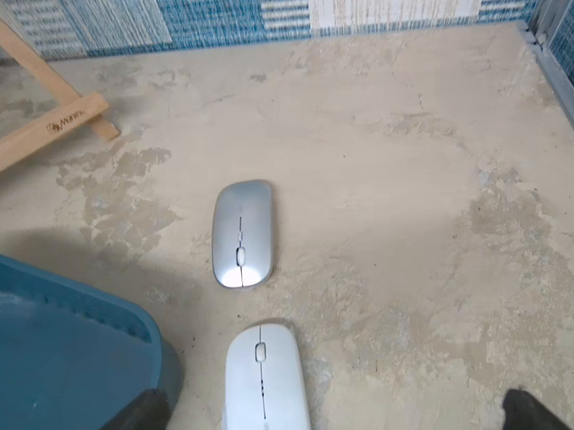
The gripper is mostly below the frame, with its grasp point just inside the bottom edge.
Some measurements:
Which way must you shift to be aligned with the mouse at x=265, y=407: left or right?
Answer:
Easy: left.
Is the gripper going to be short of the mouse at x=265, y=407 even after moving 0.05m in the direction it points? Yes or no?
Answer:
Yes
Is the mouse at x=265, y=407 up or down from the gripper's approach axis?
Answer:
Move down.
